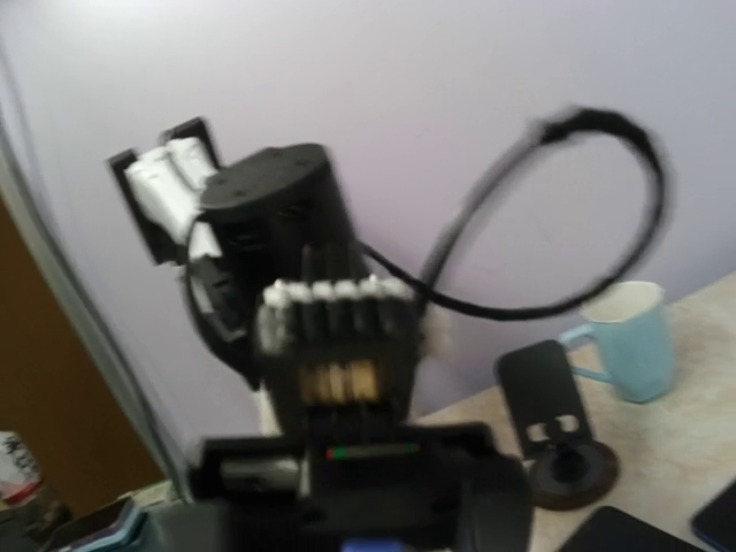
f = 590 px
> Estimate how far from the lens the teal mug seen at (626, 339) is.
54.4 centimeters.
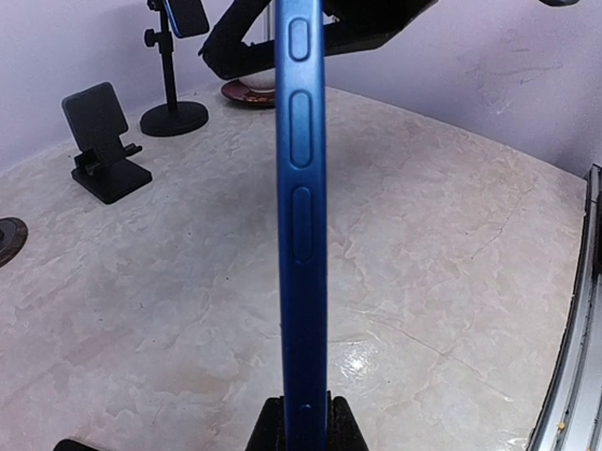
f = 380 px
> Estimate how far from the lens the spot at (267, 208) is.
40.0 centimeters.
